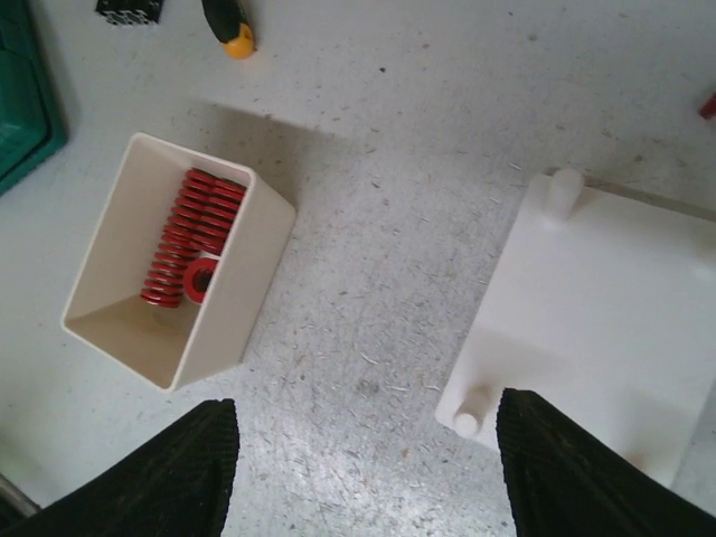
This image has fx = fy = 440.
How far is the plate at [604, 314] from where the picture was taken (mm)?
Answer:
Close to 240mm.
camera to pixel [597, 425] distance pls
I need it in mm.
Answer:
Pixel [597, 425] sits about 231mm away.
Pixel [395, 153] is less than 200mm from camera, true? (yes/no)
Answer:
No.
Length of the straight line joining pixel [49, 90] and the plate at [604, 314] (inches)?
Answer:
That's roughly 20.3in.
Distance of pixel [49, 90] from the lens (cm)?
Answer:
Looks like 42.3cm.
